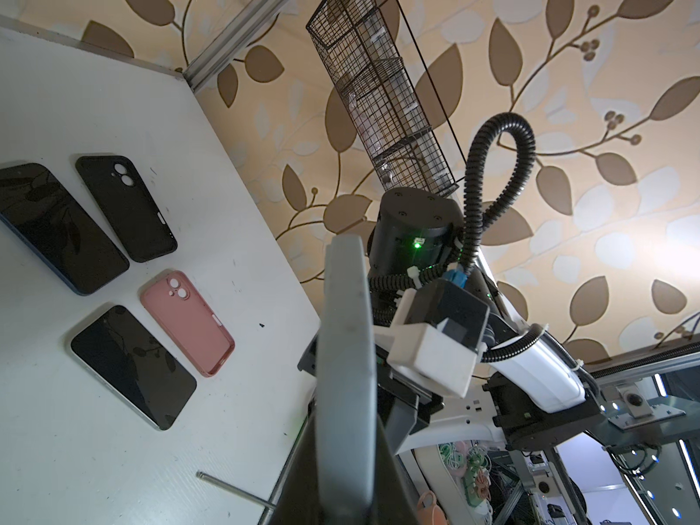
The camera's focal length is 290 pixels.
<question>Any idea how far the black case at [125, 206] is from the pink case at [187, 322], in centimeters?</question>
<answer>17.8</answer>
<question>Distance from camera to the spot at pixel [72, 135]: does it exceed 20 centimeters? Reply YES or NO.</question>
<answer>YES.</answer>
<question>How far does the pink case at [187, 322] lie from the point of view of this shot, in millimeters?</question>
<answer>431</answer>
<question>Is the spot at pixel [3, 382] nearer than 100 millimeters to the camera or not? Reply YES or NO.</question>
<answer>NO.</answer>
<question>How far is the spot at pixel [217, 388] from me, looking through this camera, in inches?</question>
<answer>17.1</answer>
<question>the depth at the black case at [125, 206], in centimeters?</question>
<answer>41.3</answer>
